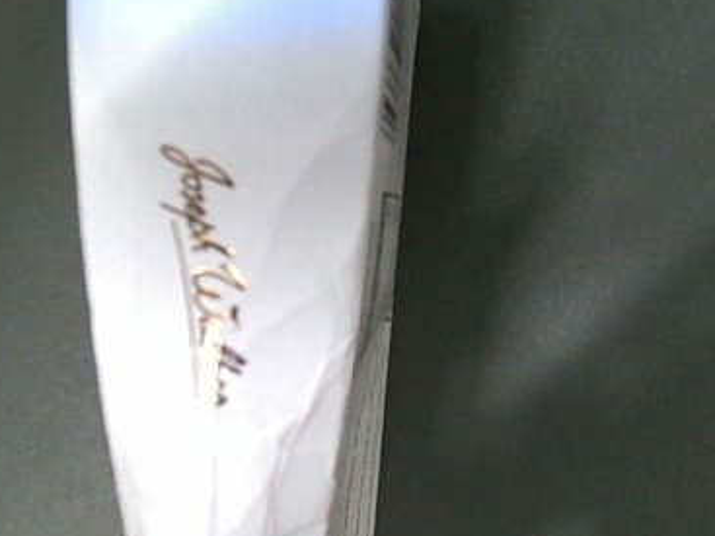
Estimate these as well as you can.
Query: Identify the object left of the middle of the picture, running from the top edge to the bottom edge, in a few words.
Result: A white box with gold script
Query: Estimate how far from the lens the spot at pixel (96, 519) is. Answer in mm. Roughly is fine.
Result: Close to 188 mm.
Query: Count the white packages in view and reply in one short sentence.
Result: There is one white package.
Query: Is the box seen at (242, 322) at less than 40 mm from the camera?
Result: No
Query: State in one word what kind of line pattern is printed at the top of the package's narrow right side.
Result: Barcode
